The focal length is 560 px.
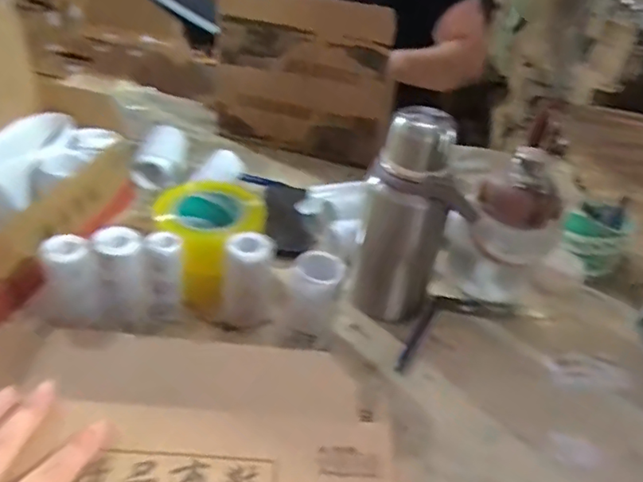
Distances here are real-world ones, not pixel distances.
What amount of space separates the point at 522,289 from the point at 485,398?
21.4cm

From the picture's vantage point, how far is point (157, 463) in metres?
0.328

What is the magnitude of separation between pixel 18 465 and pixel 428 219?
0.439m

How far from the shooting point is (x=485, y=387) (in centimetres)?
60.8

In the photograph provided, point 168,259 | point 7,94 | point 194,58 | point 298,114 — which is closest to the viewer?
point 168,259

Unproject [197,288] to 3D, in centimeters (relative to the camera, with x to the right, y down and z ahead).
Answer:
(-13.8, 5.3, 62.2)

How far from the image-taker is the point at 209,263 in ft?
2.009

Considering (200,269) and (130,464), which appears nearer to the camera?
(130,464)

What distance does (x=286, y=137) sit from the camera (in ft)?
3.412

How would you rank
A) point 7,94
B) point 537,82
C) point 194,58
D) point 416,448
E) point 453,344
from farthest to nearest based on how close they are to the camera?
1. point 537,82
2. point 194,58
3. point 7,94
4. point 453,344
5. point 416,448

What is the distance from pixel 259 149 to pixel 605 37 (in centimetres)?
113.9

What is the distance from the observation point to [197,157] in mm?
929

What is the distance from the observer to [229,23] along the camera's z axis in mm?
946

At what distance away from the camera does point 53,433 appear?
325 mm

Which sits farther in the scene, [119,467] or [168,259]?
[168,259]

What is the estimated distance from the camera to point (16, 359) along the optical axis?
54.1 cm

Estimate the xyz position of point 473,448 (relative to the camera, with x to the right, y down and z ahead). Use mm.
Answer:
(148, 203, 545)

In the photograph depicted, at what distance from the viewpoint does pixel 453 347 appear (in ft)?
2.128

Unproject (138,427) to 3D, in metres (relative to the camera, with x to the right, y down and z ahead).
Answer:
(-0.113, 0.115, 0.345)

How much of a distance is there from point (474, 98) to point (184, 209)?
2.160 meters

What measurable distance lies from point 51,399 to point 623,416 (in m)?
0.543

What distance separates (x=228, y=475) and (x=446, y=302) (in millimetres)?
436

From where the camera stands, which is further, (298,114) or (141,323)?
(298,114)
